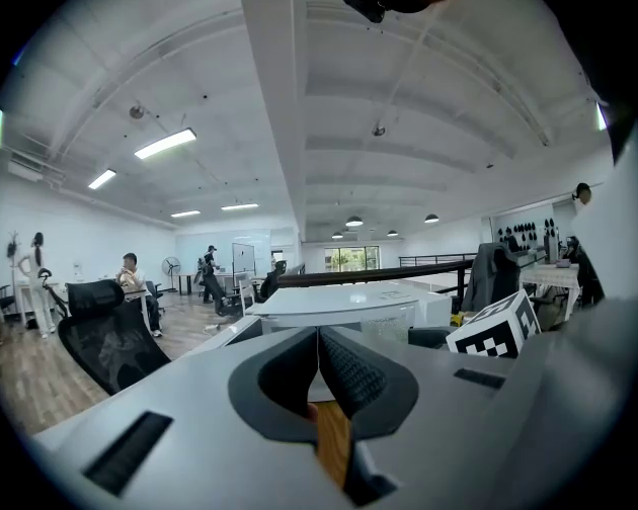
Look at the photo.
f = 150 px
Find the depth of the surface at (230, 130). It's 96.0 in away.
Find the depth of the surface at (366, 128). It's 107.9 in away.
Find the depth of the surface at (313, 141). It's 124.2 in away.
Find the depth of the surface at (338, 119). It's 99.7 in away.
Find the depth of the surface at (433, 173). It's 164.5 in away.
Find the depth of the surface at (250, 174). It's 169.7 in away.
